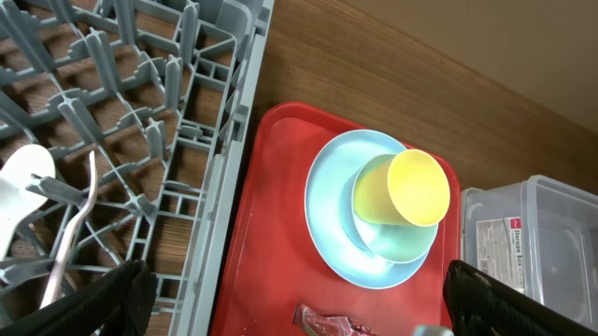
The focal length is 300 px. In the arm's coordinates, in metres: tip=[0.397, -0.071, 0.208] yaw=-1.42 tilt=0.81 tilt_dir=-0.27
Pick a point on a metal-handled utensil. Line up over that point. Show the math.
Metal-handled utensil: at (69, 232)
Spot straight below the gripper: (227, 261)
Offset right in the picture ~ -0.106 m
Offset up in the picture ~ 0.018 m
Picture right, in the arm's axes = (cos(yaw), sin(yaw)) = (cos(-1.42), sin(-1.42)) = (0.150, -0.989)
Picture up, in the arm's axes = (-sin(yaw), cos(yaw)) = (0.989, 0.150)
Move = offset right * picture right + offset up * picture up = -0.106 * (0.150, -0.989) + 0.018 * (0.989, 0.150) = (0.002, 0.108) m
New position = tip + move = (0.397, -0.071) + (0.002, 0.108) = (0.399, 0.037) m
Length of the move = sqrt(0.002**2 + 0.108**2) = 0.108 m
Lined up already (within 0.02 m)? 0.108 >= 0.02, so no
